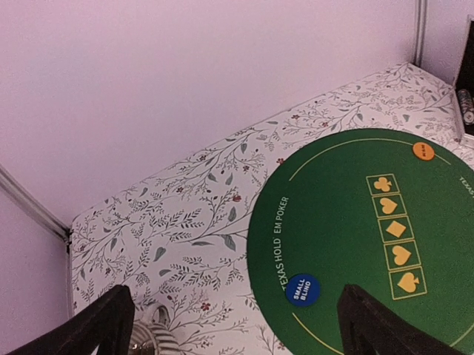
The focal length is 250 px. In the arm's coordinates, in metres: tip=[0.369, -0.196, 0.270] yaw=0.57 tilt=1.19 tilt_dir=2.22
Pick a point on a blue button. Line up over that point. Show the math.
Blue button: at (304, 288)
Where the gripper would land: (278, 342)
Error right in the picture ≈ 0.042 m
Error up in the picture ≈ 0.074 m
Picture right, in the arm's axes = (cos(yaw), sin(yaw)) = (cos(0.57), sin(0.57)) = (0.842, 0.540)
Picture up, in the arm's axes = (-sin(yaw), cos(yaw)) = (-0.540, 0.842)
Move = error right * picture right + error up * picture up = 0.042 * (0.842, 0.540) + 0.074 * (-0.540, 0.842) = (-0.005, 0.085) m
New position = tip + move = (0.369, -0.196) + (-0.005, 0.085) = (0.364, -0.111) m
Distance to move = sqrt((-0.005)^2 + 0.085^2) = 0.085 m
Lined up before the move (within 0.02 m)? 0.085 >= 0.02, so no
